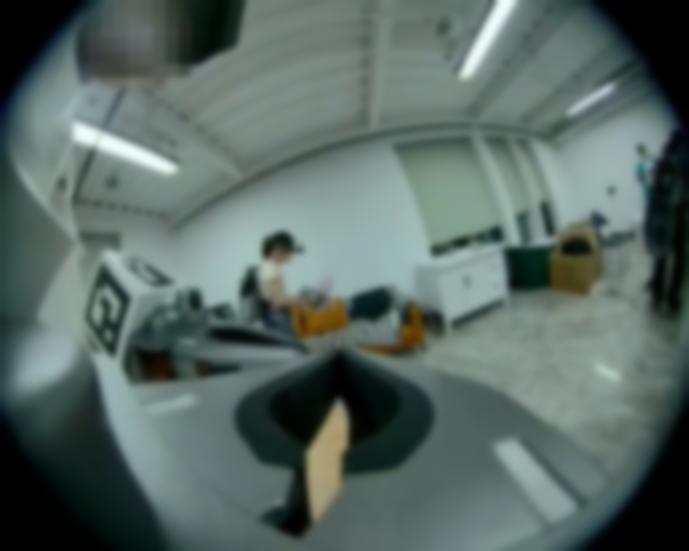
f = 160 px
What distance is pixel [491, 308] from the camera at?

Around 5.4 feet.

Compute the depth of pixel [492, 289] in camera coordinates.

Around 5.0 feet.

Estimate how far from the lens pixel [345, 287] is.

Around 7.0 feet.

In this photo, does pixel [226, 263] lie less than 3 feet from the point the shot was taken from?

No.

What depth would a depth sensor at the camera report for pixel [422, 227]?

Around 6.5 feet.

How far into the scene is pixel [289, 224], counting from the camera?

Around 7.0 feet.

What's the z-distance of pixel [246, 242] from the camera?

Around 7.2 feet.

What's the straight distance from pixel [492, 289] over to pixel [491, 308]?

Around 1.1 feet.

